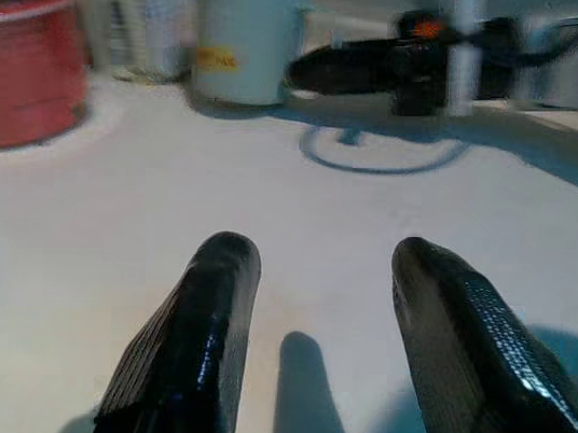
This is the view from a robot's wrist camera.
Camera-to-point column 428, row 185 range? I need it in centimetres. Answer: 25.6
Is point column 189, row 103 or point column 406, row 203 the nearer one? Answer: point column 406, row 203
How far is it from point column 406, row 203 over to point column 428, row 185? I need it in centimetres. Answer: 2.4
